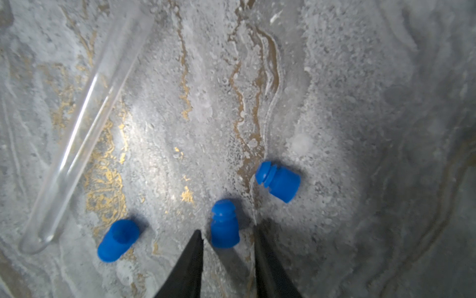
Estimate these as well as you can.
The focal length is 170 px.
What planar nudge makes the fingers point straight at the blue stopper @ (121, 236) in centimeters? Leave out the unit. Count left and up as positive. [+6.3, +0.3]
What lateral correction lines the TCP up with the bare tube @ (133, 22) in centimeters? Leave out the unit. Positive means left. +5.5
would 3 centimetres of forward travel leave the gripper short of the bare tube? Yes.
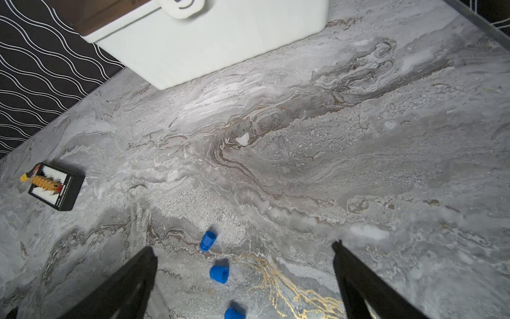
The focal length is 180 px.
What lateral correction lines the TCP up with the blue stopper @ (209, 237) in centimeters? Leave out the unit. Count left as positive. +4.9
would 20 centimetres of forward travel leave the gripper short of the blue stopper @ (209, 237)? No.
